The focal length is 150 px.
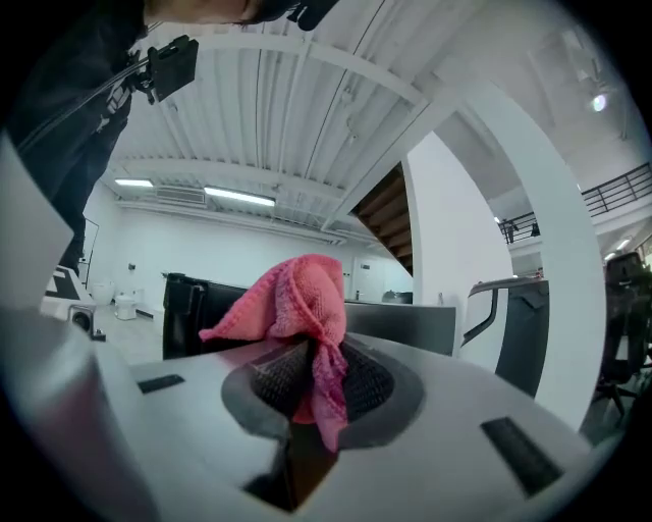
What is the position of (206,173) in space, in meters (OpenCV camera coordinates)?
(-1.809, -1.306, 1.876)

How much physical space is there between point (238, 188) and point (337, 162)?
184.3 centimetres

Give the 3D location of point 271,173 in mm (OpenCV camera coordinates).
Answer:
(-776, -1269, 2094)

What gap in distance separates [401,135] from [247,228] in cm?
339.5

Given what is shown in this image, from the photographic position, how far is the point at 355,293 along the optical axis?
3897mm

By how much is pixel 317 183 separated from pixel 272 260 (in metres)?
2.00

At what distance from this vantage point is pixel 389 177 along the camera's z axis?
184.9 cm

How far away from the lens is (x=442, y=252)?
1148 mm

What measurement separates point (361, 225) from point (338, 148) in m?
1.65

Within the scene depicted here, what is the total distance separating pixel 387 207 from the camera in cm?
225.5

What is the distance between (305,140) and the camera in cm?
155.8

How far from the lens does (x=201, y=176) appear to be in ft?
6.94

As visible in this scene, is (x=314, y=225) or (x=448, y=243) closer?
(x=448, y=243)

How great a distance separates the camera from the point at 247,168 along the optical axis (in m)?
2.00

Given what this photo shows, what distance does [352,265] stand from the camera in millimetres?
4011

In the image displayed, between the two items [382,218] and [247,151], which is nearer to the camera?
[247,151]

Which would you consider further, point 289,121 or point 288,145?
point 288,145
